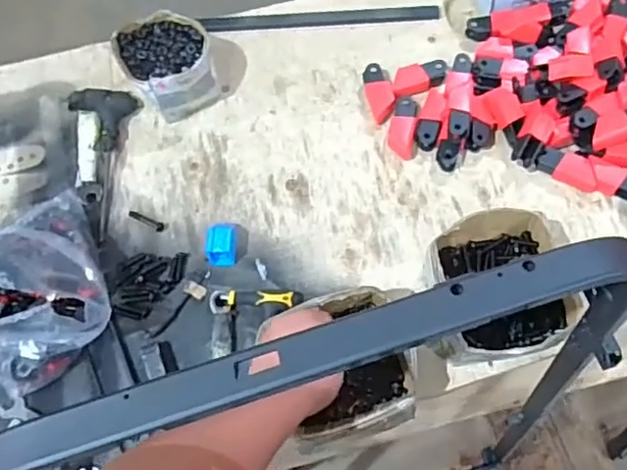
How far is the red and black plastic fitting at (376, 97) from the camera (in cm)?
81.4
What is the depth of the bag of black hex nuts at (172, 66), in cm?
79.6
